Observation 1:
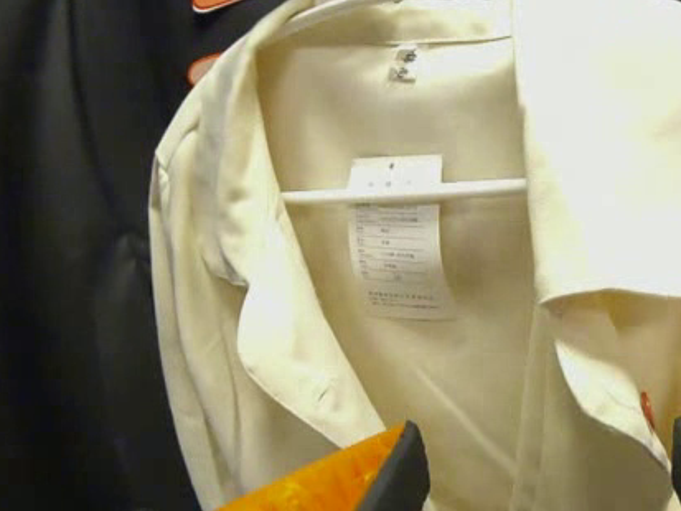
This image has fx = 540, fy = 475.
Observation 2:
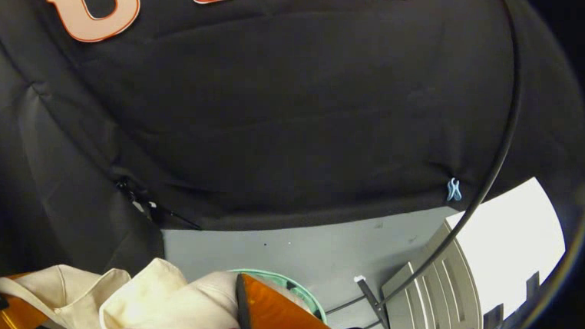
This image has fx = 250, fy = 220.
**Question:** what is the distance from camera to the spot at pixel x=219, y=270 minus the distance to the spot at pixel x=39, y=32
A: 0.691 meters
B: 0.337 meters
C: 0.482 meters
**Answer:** A

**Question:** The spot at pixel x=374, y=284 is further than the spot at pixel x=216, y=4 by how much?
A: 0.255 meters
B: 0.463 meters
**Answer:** B

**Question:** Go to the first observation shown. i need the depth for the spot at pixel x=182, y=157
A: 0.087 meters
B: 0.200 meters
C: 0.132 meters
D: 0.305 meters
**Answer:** D

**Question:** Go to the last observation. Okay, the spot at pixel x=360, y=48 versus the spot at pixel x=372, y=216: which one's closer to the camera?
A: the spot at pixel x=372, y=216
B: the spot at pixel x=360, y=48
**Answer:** B

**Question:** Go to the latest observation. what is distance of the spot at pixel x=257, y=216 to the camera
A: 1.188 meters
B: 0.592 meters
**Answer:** A

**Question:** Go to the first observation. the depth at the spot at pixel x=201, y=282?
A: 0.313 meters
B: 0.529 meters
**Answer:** A

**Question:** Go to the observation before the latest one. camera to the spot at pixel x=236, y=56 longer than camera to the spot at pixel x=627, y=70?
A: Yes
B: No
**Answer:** A

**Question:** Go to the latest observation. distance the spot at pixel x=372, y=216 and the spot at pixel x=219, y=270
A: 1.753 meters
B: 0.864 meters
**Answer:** B

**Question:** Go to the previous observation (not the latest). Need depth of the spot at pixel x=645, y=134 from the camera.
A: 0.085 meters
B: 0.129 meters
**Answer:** B

